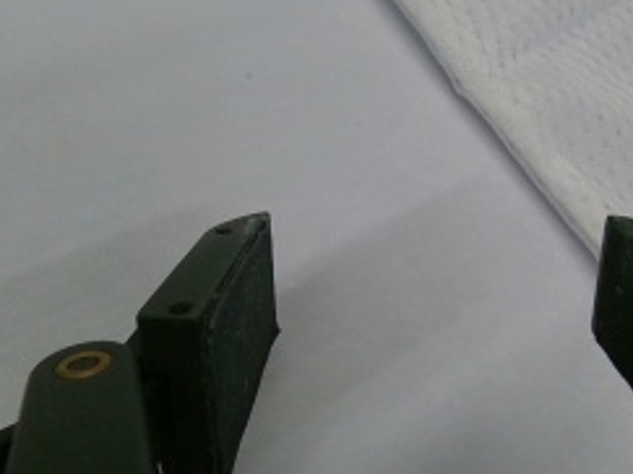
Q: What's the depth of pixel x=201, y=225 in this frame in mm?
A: 134 millimetres
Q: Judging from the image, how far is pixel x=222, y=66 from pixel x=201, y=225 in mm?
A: 46 millimetres
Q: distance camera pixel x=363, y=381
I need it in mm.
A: 125 millimetres
